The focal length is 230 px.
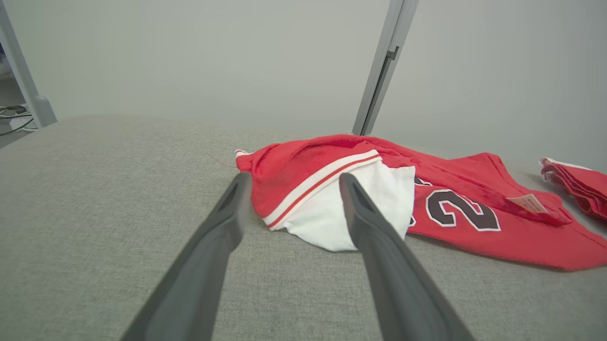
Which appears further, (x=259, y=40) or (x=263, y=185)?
(x=259, y=40)

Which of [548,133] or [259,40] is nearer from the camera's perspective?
[259,40]

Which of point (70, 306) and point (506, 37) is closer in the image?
point (70, 306)

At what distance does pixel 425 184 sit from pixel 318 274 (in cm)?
15.2

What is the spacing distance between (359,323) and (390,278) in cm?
13.7

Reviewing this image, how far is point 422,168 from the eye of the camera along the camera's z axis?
28.3 cm

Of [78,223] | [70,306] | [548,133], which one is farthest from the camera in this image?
[548,133]

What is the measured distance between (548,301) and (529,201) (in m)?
0.102

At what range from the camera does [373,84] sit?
667mm

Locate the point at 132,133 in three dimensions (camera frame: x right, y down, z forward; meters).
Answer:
(-0.264, -0.046, 0.350)

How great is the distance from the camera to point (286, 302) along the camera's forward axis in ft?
0.558

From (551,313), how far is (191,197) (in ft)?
1.157

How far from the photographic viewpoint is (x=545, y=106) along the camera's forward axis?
2.253ft

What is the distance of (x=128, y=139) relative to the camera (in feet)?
1.079

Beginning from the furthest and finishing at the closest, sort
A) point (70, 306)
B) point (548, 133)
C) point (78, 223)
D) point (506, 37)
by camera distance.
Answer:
point (548, 133) > point (506, 37) > point (78, 223) > point (70, 306)

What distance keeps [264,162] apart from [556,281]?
30.9cm

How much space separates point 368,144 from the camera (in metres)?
0.293

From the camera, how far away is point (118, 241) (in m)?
0.190

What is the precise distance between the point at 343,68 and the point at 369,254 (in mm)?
644

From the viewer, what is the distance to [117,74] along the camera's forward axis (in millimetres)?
651

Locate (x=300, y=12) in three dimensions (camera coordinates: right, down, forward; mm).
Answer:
(-5, -377, 568)

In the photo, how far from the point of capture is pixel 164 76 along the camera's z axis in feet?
2.144

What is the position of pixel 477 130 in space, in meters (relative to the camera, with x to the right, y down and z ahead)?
(0.572, -0.106, 0.742)
